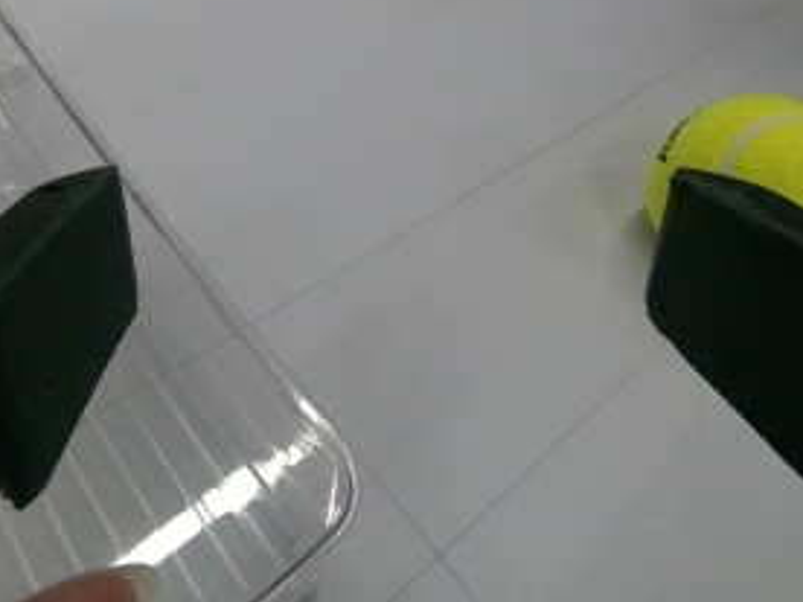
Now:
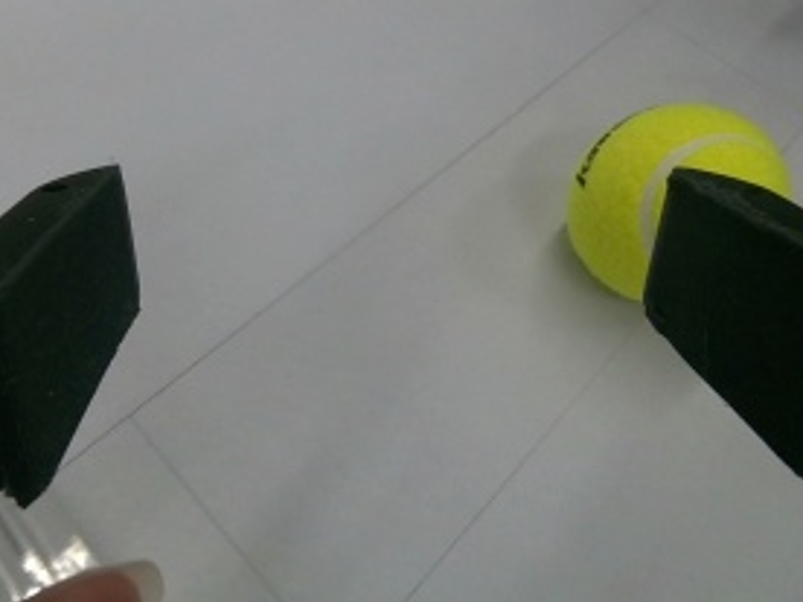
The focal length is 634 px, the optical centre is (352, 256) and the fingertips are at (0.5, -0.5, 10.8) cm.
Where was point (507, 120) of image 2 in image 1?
[586, 123]
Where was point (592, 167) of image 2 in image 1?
[673, 144]
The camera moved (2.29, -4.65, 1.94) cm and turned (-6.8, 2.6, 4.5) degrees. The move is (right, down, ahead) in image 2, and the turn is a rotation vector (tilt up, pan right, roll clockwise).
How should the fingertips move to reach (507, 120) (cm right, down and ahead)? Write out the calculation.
Match in image 1: (586, 123)
Lens distortion: small
With the camera's turn undone = (586, 123) rotated by (6.8, -2.6, -4.5) degrees = (547, 27)
Shift in y = 27 - 120 = -93 px
Pixels from centre = 27 - 256 = -229 px
Depth = (focal length * move down - pixels from centre * move ahead) / shift = (634 * (-4.65) - (-229) * 1.94) / (-93) = (-2948.1 - (-444.26)) / (-93) = -2503.84 / (-93) = 26.9 cm
Right of the camera = (x - centre x) * depth / focal length = (507 - 352) * 26.9 / 634 = 6.6 cm
Down from the camera = (y - centre y) * depth / focal length = (120 - 256) * 26.9 / 634 = -5.8 cm
Offset = (right, down, depth) - fingertips = (6.6, -5.8, 26.9) - (0.5, -0.5, 10.8) = (6.1, -5.3, 16.1) cm
Is that point where the fingertips would close? no
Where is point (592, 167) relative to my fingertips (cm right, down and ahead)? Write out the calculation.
Match in image 1: (673, 144)
Lens distortion: small
With the camera's turn undone = (673, 144) rotated by (6.8, -2.6, -4.5) degrees = (634, 43)
Shift in y = 43 - 167 = -124 px
Pixels from centre = 43 - 256 = -213 px
Depth = (focal length * move down - pixels from centre * move ahead) / shift = (634 * (-4.65) - (-213) * 1.94) / (-124) = (-2948.1 - (-413.22)) / (-124) = -2534.88 / (-124) = 20.4 cm
Right of the camera = (x - centre x) * depth / focal length = (592 - 352) * 20.4 / 634 = 7.7 cm
Down from the camera = (y - centre y) * depth / focal length = (167 - 256) * 20.4 / 634 = -2.9 cm
Offset = (right, down, depth) - fingertips = (7.7, -2.9, 20.4) - (0.5, -0.5, 10.8) = (7.2, -2.4, 9.6) cm
Is that point where the fingertips would close? no
